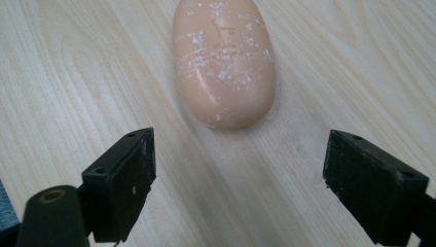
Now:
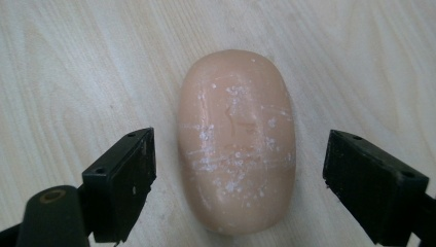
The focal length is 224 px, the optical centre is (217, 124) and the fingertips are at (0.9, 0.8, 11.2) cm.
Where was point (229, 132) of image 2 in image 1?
[216, 35]
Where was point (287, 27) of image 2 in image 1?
out of view
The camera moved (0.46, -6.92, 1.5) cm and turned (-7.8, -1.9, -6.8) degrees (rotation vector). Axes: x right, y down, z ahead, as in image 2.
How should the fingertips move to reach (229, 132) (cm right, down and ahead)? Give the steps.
In image 1: (216, 35)
Lens distortion: small
With the camera's turn undone = (216, 35) rotated by (7.8, 1.9, 6.8) degrees = (237, -2)
Parallax in y = -2 - 132 = -134 px
Pixels from centre = -2 - 124 = -126 px
Depth = (focal length · move down - pixels from centre · move ahead) / parallax = (224 · (-6.92) - (-126) · 1.5) / (-134) = (-1550.08 - (-189)) / (-134) = -1361.08 / (-134) = 10.2 cm
Right of the camera = (x - centre x) · depth / focal length = (229 - 217) · 10.2 / 224 = 0.5 cm
Down from the camera = (y - centre y) · depth / focal length = (132 - 124) · 10.2 / 224 = 0.4 cm
Offset = (right, down, depth) - fingertips = (0.5, 0.4, 10.2) - (0.9, 0.8, 11.2) = (-0.4, -0.4, -1.0) cm
Between the fingers? yes
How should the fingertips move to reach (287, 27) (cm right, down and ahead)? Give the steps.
In image 1: out of view, so can't triangulate
Depth by eye ≈ 13.2 cm
Right of the camera = (x - centre x) · depth / focal length = (287 - 217) · 13.2 / 224 = 4.1 cm
Down from the camera = (y - centre y) · depth / focal length = (27 - 124) · 13.2 / 224 = -5.7 cm
Offset = (right, down, depth) - fingertips = (4.1, -5.7, 13.2) - (0.9, 0.8, 11.2) = (3.2, -6.5, 2.0) cm
Between the fingers? no
